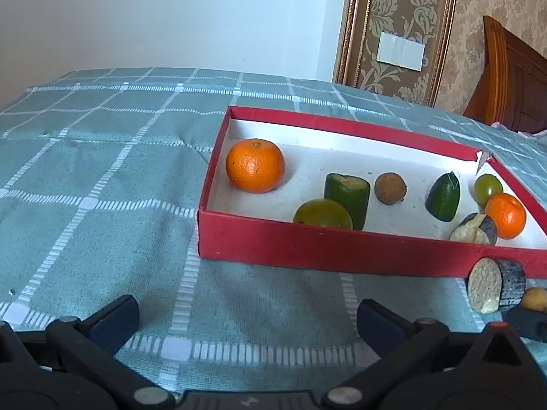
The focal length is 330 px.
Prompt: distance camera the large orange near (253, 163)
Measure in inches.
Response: 9.0 in

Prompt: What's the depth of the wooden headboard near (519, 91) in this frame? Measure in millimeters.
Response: 905 mm

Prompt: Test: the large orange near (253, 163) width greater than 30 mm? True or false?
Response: True

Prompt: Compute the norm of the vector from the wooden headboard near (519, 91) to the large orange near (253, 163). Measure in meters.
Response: 1.356 m

